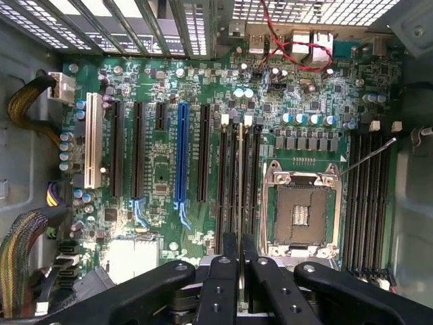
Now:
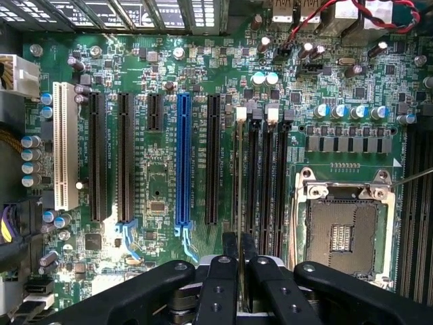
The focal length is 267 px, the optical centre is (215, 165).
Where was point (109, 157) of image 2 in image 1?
[125, 149]
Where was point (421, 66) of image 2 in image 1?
[361, 86]
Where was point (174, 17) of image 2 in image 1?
[177, 46]
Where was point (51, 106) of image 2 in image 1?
[83, 110]
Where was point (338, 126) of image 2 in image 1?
[299, 130]
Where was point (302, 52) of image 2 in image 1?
[271, 74]
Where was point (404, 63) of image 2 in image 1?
[348, 84]
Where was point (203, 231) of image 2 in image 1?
[196, 209]
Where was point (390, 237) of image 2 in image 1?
[337, 215]
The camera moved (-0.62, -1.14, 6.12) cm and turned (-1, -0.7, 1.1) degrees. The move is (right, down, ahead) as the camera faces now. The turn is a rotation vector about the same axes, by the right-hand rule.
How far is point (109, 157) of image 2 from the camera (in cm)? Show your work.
Same point in image 1: (125, 149)
Lens distortion: small
With the camera's turn undone = (125, 149) rotated by (1, 0.7, -1.1) degrees = (128, 146)
Parallax in x = 128 - 109 = 19 px
Pixels from centre = 128 - 215 = -87 px
Depth = (focal length * move right - pixels from centre * move ahead) / parallax = (267 * (-0.62) - (-87) * 6.12) / 19 = (-165.54 - (-532.44)) / 19 = 366.9 / 19 = 19.3 cm
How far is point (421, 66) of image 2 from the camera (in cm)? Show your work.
Same point in image 1: (361, 86)
Lens distortion: small
With the camera's turn undone = (361, 86) rotated by (1, 0.7, -1.1) degrees = (364, 77)
Parallax in x = 364 - 421 = -57 px
Pixels from centre = 364 - 215 = 149 px
Depth = (focal length * move right - pixels from centre * move ahead) / parallax = (267 * (-0.62) - 149 * 6.12) / (-57) = (-165.54 - 911.88) / (-57) = -1077.42 / (-57) = 18.9 cm
